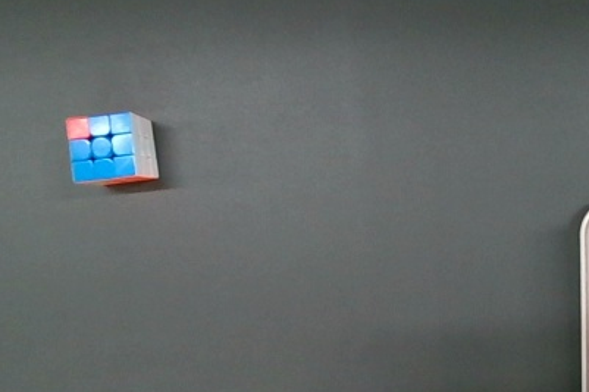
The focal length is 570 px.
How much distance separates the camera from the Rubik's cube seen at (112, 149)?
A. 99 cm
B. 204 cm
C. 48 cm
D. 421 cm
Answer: C
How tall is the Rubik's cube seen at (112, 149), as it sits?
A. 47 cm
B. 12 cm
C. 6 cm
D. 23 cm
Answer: C
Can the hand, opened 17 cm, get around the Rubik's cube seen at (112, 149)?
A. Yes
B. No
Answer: A
